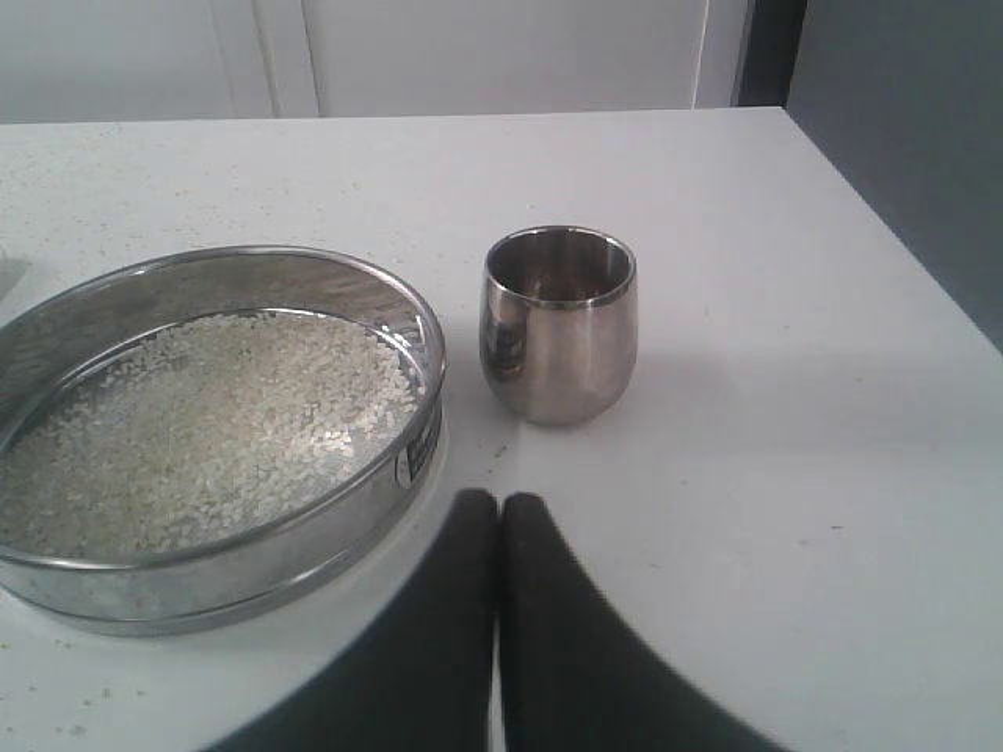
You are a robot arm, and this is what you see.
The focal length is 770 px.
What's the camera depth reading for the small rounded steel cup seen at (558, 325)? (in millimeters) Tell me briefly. That's 322 millimetres.
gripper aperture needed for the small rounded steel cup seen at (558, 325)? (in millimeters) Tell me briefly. Something like 71 millimetres.
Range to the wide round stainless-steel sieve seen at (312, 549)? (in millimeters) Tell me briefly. Maybe 279 millimetres.
